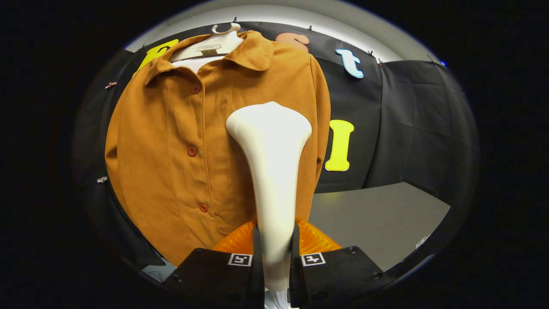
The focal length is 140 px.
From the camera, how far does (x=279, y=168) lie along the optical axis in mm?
114

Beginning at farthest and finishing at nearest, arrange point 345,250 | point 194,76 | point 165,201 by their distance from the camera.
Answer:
point 165,201 → point 194,76 → point 345,250

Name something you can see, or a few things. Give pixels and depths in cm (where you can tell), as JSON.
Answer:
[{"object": "rust-orange buttoned shirt", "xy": [180, 141], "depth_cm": 15.6}, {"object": "white hanger", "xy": [214, 45]}, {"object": "white plastic garment steamer", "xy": [271, 171], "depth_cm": 11.3}, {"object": "black cloth wall", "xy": [411, 128]}]

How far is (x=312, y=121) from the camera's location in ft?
0.626

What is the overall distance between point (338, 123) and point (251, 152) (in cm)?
67.5

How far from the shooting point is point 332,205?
0.293 m

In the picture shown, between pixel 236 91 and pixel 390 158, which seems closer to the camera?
pixel 236 91

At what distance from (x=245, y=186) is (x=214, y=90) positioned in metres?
0.159

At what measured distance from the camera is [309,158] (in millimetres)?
193

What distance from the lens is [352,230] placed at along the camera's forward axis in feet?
0.656

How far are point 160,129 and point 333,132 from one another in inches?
27.87

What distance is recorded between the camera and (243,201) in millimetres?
188

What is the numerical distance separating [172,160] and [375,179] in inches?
41.73

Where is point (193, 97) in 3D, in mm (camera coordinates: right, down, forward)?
(-112, -97, 146)

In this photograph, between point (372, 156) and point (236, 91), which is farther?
point (372, 156)

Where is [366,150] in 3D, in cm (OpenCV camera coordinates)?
(57.1, -7.2, 76.6)

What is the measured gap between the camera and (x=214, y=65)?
0.138m

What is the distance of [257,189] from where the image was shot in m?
0.115
